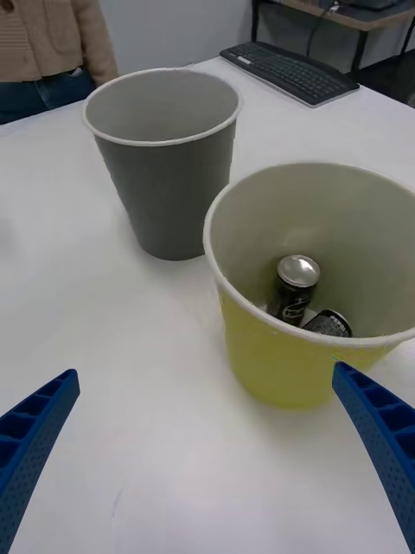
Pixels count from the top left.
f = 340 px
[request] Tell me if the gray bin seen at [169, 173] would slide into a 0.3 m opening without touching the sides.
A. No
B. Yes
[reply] B
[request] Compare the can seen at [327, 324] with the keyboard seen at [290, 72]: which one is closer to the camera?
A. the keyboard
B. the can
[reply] B
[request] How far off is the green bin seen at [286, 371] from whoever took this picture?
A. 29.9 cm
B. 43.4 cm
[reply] A
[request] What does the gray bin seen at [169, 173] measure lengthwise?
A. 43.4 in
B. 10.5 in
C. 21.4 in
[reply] B
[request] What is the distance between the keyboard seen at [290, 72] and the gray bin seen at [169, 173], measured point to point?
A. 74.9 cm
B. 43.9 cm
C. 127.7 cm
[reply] A
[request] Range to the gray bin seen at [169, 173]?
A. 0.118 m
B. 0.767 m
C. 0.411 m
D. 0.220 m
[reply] C
